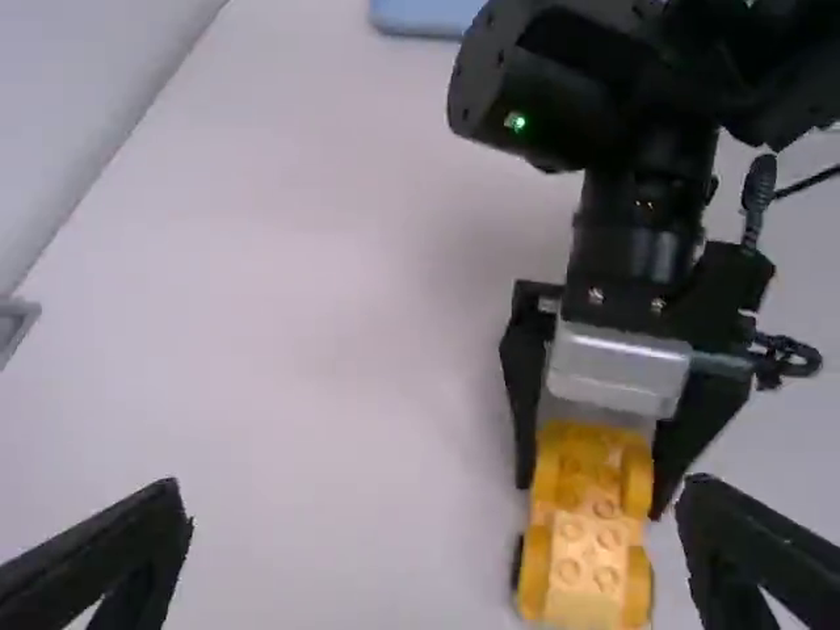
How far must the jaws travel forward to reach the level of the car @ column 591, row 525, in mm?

94 millimeters

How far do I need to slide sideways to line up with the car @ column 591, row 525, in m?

0.071 meters to the right

